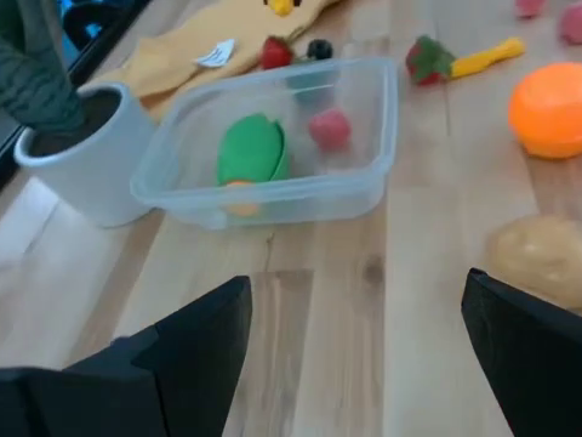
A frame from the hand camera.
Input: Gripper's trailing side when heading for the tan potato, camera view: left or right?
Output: Left
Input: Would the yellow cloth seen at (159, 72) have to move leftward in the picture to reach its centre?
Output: No
